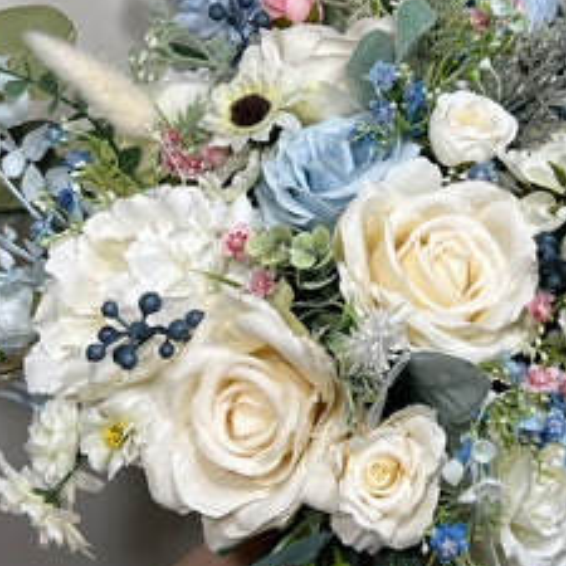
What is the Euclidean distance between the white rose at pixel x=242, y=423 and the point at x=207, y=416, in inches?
approx. 0.6 in

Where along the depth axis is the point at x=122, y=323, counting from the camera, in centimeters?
approx. 54.7 cm

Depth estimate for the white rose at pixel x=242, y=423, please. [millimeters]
approx. 548 mm

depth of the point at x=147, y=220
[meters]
approx. 0.578 m

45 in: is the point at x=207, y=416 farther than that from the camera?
no

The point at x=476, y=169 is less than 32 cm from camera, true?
no

